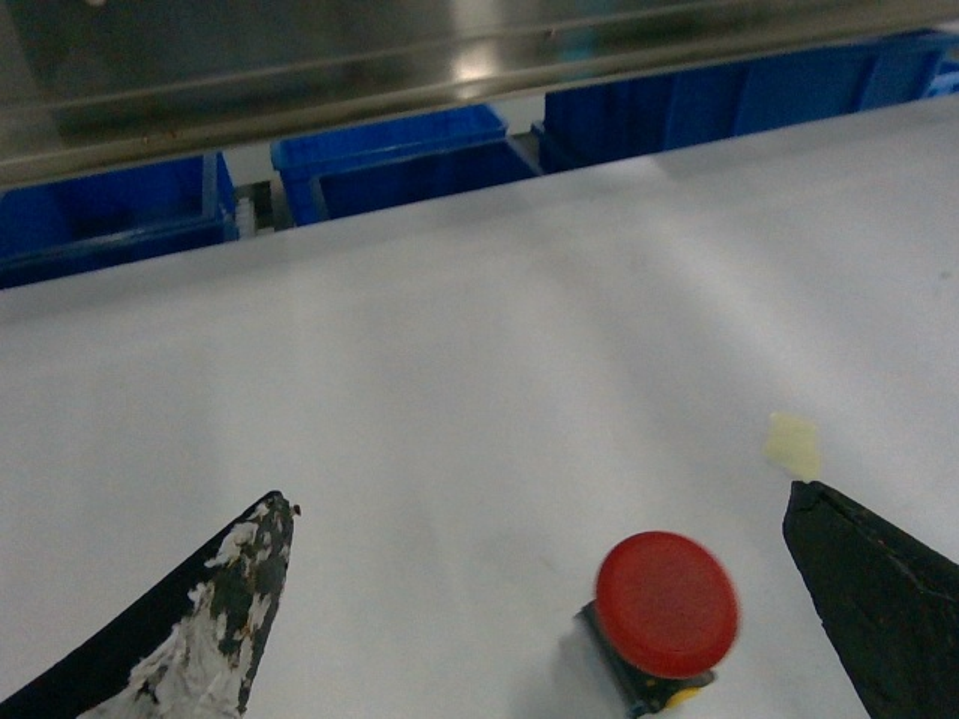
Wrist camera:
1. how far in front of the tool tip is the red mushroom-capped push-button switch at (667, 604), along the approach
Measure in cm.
3.2cm
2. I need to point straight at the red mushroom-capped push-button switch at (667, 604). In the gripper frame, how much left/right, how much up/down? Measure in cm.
3.7cm to the right; 6.3cm down
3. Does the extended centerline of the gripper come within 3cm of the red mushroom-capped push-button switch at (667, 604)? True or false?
False
